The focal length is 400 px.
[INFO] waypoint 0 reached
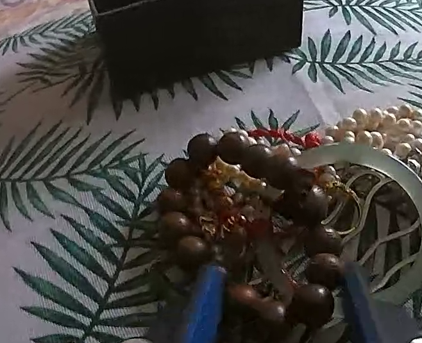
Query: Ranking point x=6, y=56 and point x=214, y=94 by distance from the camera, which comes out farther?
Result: Point x=6, y=56.
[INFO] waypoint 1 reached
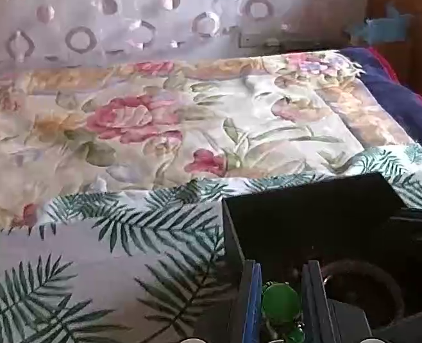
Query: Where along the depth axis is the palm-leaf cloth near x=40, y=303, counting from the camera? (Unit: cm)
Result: 27.3 cm.
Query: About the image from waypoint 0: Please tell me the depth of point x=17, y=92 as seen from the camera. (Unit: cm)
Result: 26.1 cm.
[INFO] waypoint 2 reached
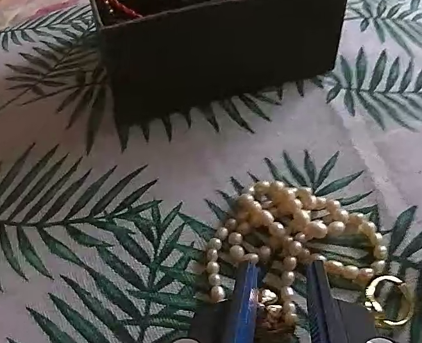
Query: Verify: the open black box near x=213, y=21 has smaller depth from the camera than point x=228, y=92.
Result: Yes.
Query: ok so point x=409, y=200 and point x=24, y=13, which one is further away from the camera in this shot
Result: Point x=24, y=13.
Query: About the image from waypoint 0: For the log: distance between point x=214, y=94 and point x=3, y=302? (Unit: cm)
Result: 15.8 cm.
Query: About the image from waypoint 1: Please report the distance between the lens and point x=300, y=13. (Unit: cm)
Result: 197.5 cm.
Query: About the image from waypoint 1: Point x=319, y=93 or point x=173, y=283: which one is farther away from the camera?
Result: Point x=319, y=93.
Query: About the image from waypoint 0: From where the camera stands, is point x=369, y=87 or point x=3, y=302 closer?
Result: Point x=3, y=302.
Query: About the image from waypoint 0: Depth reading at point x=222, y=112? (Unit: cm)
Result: 21.5 cm.
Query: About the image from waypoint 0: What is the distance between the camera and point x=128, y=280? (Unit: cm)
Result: 15.0 cm.
